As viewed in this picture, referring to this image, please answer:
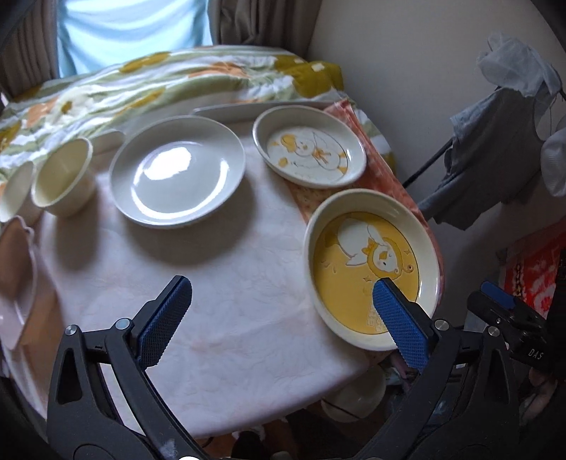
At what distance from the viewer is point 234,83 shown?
61.0cm

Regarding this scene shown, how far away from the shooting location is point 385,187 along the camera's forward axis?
0.311 m

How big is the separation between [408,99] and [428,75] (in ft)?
0.465

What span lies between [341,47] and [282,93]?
544 mm

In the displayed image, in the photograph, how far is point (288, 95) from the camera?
674mm

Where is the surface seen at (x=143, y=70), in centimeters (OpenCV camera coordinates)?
(-60.8, -64.3, 63.4)

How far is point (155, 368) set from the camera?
138mm

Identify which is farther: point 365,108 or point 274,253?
point 365,108

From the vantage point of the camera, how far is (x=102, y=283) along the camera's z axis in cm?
16.1

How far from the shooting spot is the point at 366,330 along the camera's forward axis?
19.8 centimetres

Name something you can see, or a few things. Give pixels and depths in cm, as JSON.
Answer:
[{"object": "round table", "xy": [220, 318], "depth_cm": 18.1}, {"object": "yellow plate", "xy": [353, 283], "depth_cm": 22.4}, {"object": "plain white plate", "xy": [176, 170], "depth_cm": 24.9}, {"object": "pink cloth", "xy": [353, 120], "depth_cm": 33.2}]

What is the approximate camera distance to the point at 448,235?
63.7 centimetres

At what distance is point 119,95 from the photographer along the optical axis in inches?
21.80

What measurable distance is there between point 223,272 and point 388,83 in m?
0.923

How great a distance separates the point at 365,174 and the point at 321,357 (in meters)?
0.268

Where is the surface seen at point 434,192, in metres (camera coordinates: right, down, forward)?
(0.363, -0.063, 0.433)

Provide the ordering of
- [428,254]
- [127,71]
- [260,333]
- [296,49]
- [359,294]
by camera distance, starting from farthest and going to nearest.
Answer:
1. [296,49]
2. [127,71]
3. [428,254]
4. [359,294]
5. [260,333]

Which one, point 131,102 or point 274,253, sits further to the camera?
point 131,102
